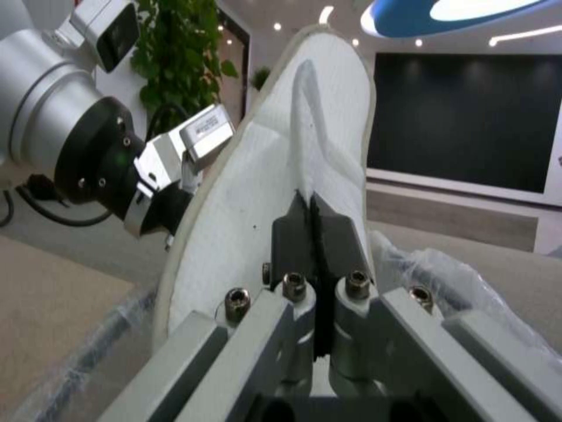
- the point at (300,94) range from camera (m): 0.167
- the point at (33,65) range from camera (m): 0.168
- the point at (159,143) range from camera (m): 0.193
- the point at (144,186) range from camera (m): 0.180
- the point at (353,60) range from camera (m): 0.224
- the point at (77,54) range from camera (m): 0.189
